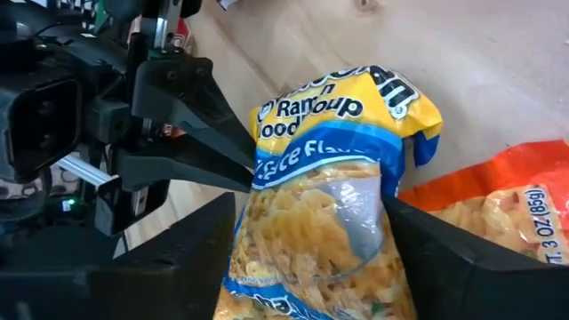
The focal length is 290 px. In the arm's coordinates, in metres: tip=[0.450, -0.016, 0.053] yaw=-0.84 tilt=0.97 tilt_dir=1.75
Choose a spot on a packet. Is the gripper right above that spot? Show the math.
Packet: at (316, 267)
Going straight down, the gripper lands at: (312, 209)
Offset right in the image ≈ 0.012 m
Offset up in the image ≈ -0.017 m
Image right, in the arm's axes = (cos(yaw), sin(yaw)) = (cos(-0.84), sin(-0.84)) = (0.667, -0.745)
Image up, in the arm's axes = (-sin(yaw), cos(yaw)) = (0.745, 0.667)
Move = offset right × image right + offset up × image up = 0.012 × (0.667, -0.745) + (-0.017) × (0.745, 0.667) = (-0.005, -0.020) m
Target = tip + move = (0.450, -0.016) + (-0.005, -0.020) = (0.445, -0.036) m
Distance to move = √((-0.005)² + (-0.020)²) = 0.021 m
Lined up (within 0.02 m)? 0.021 ≥ 0.02, so no
